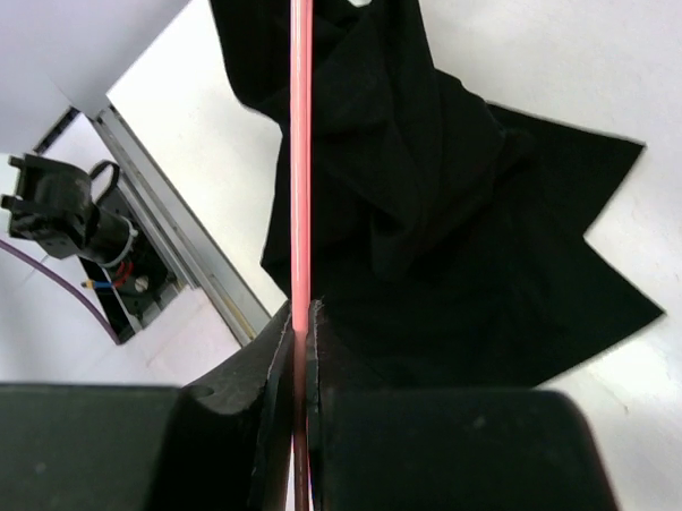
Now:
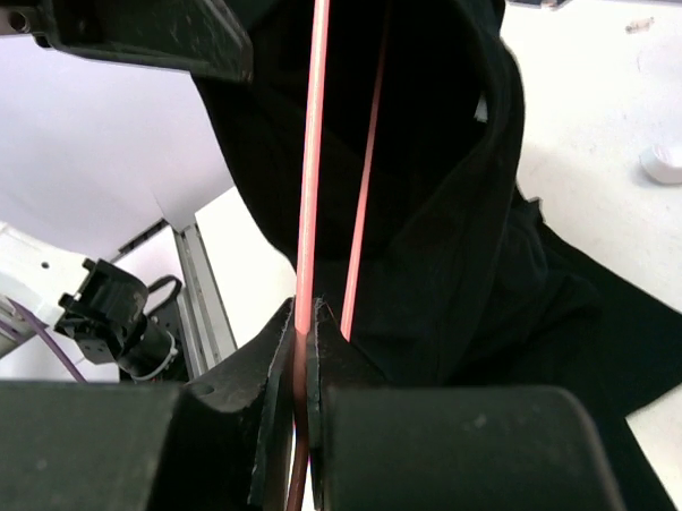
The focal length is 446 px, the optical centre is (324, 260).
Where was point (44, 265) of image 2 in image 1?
out of view
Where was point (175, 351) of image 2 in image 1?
[135, 232]
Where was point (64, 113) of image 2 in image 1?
out of view
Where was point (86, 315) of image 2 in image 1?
[36, 211]
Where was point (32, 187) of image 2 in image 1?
out of view
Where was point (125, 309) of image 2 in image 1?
[72, 197]
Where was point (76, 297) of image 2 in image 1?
[17, 197]
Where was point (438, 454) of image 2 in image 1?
on the gripper
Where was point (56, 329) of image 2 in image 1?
[11, 234]
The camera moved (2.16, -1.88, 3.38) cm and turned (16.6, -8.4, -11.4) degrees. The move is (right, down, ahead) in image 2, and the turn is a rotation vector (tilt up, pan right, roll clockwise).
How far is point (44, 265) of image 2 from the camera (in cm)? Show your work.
Match in image 1: out of view, so can't triangulate
Depth ≈ 42.8 cm
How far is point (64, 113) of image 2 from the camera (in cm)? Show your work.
Match in image 1: out of view, so can't triangulate
Depth ≈ 64.0 cm
